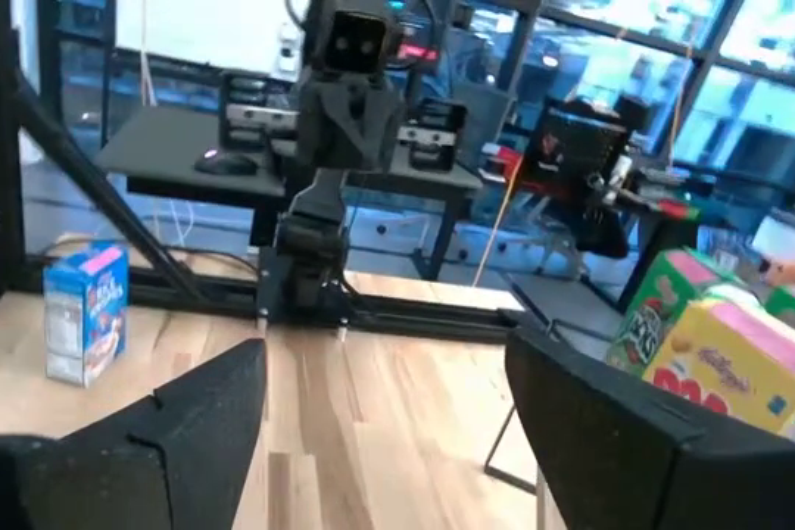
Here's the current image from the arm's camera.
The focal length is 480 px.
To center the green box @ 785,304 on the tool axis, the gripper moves 0.283 metres right and 0.079 metres down.
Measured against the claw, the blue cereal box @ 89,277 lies left.
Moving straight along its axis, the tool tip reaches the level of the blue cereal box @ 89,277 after 0.294 metres.
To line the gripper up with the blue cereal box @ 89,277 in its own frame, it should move 0.240 metres left and 0.101 metres down.
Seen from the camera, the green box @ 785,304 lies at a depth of 0.316 metres.
